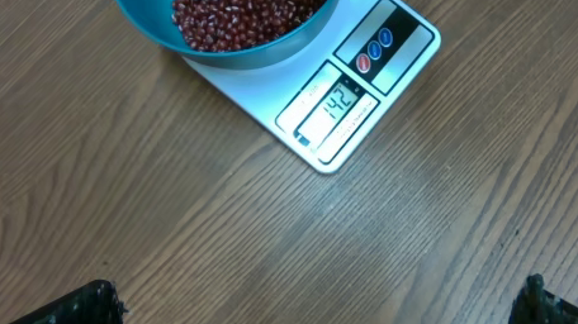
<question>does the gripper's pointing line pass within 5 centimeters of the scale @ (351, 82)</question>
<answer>Yes</answer>
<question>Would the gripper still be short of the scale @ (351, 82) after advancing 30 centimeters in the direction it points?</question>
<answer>No</answer>
